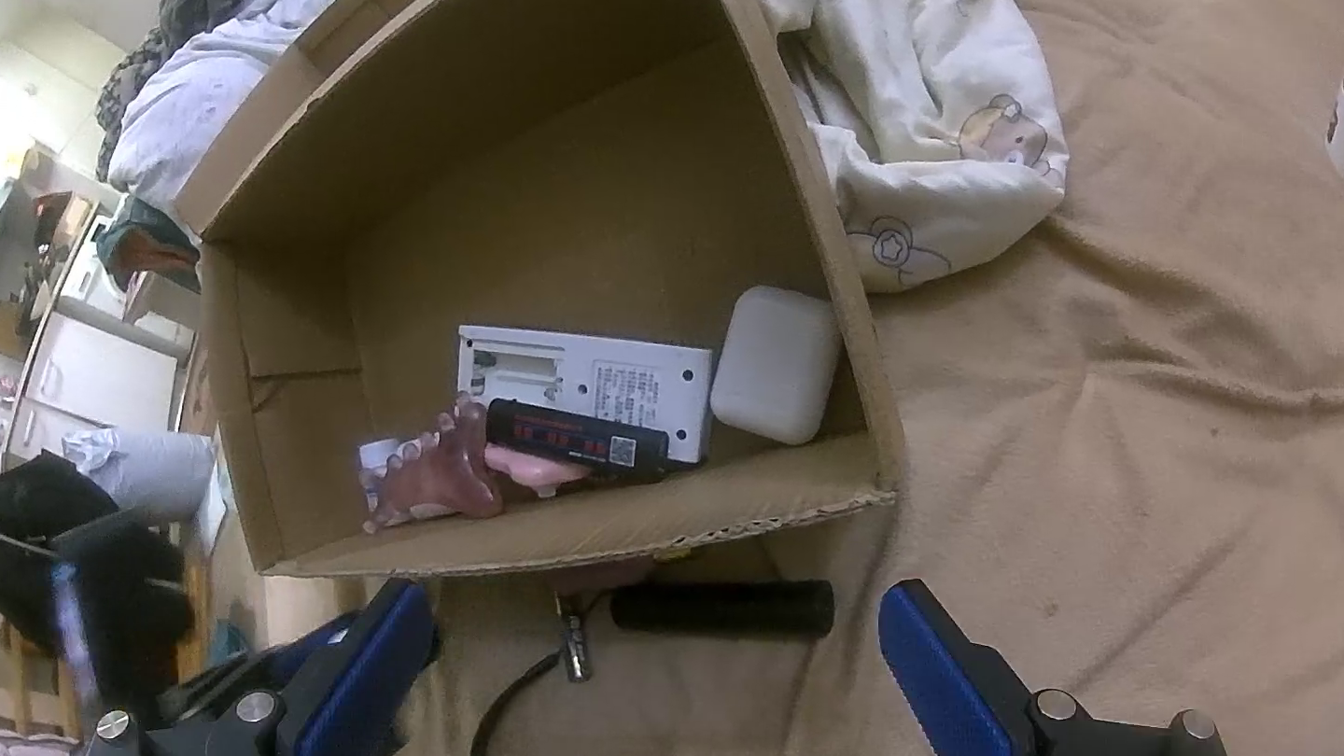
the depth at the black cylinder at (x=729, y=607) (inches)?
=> Roughly 7.9 inches from the viewpoint.
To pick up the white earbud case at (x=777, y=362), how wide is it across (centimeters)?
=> About 4.2 centimeters.
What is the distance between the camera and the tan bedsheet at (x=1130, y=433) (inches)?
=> Its depth is about 6.0 inches.
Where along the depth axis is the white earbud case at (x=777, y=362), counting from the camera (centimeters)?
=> The depth is 20.0 centimeters.
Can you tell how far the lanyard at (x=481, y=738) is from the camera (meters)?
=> I'd estimate 0.231 meters.
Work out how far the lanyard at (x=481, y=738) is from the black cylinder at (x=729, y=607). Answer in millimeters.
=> ~138 millimeters
